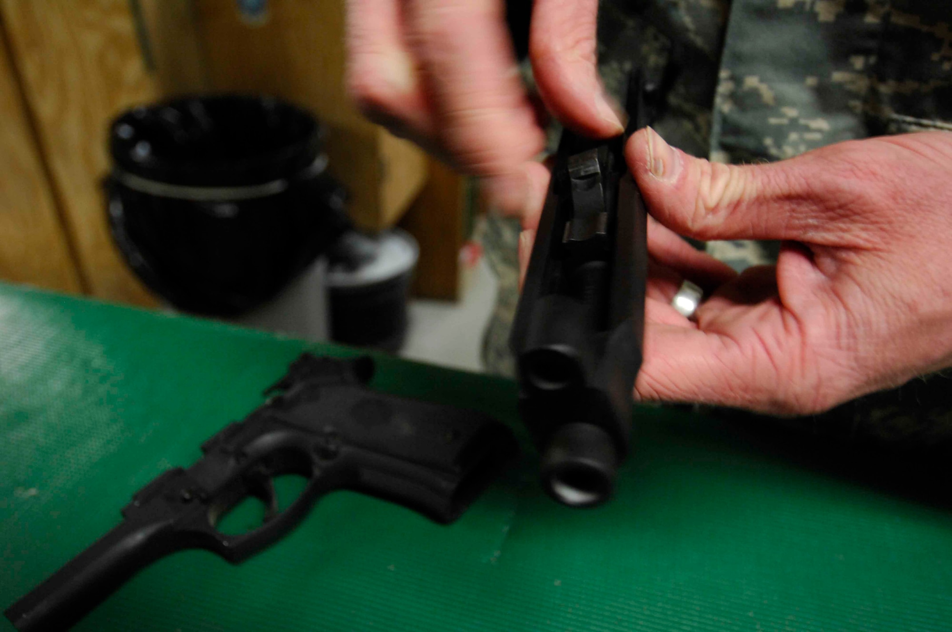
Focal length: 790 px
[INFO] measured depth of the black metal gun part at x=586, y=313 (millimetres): 275
